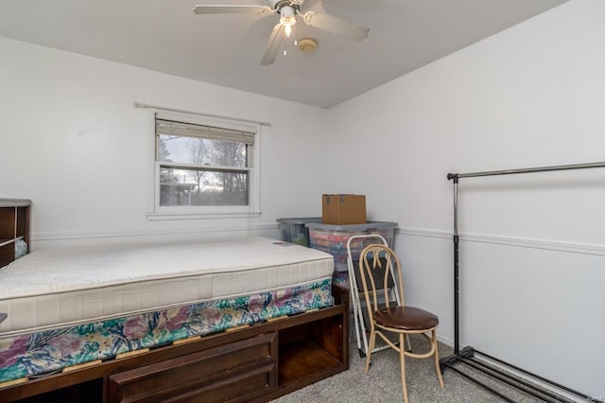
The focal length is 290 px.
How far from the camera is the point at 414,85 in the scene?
2.69 meters

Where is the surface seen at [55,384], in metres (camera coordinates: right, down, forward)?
(-1.05, 0.78, 1.25)

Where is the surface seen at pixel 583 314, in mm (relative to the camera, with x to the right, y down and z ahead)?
(1631, 655, 1703)

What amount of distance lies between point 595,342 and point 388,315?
1124 mm

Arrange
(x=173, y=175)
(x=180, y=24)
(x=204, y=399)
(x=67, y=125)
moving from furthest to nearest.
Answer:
(x=173, y=175) → (x=67, y=125) → (x=180, y=24) → (x=204, y=399)

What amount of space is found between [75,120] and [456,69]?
316cm

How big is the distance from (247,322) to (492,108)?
7.35ft

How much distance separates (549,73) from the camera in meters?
1.86

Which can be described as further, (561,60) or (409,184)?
(409,184)

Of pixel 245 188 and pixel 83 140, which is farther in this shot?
pixel 245 188

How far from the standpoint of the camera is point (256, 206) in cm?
330

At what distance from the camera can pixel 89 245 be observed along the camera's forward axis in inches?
97.3

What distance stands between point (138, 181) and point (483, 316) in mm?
3071

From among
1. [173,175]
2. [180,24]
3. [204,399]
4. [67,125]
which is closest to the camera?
[204,399]

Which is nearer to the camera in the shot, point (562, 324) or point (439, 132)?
point (562, 324)

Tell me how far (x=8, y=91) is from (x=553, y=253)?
13.1 feet

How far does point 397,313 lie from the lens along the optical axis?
194 cm

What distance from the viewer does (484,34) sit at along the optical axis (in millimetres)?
2109

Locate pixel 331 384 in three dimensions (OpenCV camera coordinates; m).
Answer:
(0.18, 1.16, 1.86)

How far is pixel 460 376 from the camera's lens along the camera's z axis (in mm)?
1933

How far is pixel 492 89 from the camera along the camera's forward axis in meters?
2.13

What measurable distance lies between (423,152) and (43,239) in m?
3.24

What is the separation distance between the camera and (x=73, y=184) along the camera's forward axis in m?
2.44
